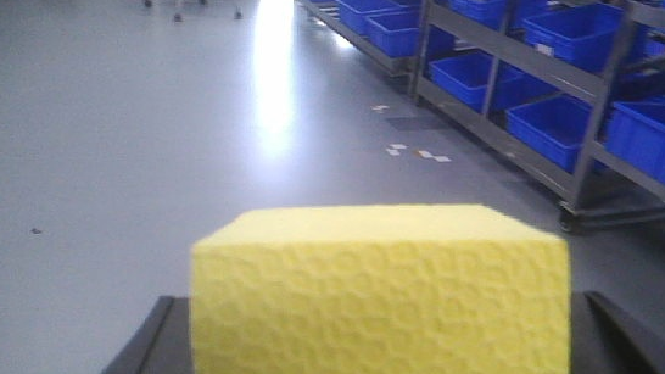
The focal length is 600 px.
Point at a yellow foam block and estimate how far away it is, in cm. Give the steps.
Location: (380, 344)
Opposite edges: (191, 344), (569, 344)
Size in the image = 569 − 191 = 378 px
True size ≈ 5.2 cm
Distance from the camera = focal length × true size / size in the image = 600 × 5.2 / 378 = 8.3 cm
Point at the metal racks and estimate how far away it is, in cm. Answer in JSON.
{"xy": [575, 82], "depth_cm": 228.5}
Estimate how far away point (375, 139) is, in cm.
283.9
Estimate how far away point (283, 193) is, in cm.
225.4
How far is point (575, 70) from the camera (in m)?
2.285
